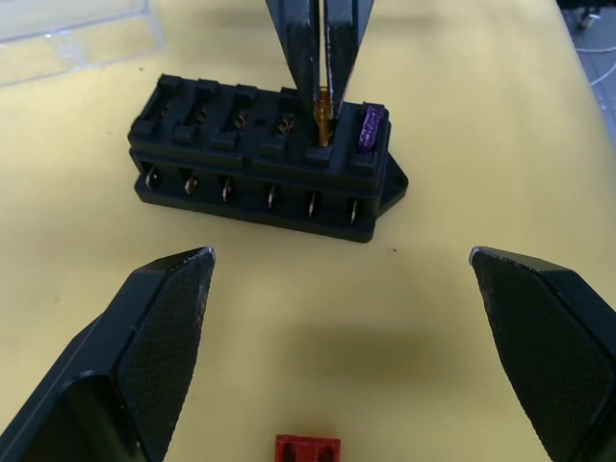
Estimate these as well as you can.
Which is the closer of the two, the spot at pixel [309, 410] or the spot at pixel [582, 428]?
spot at pixel [582, 428]
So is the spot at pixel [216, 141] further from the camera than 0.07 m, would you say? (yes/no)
Yes
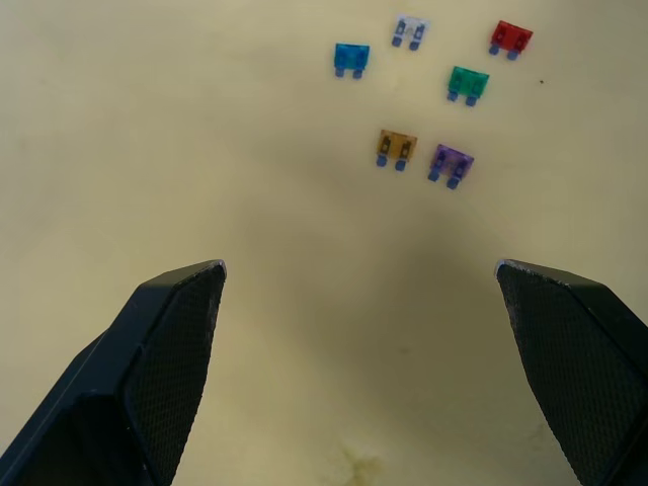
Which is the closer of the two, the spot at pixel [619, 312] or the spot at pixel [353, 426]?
spot at pixel [619, 312]
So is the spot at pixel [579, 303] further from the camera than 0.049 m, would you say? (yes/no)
Yes
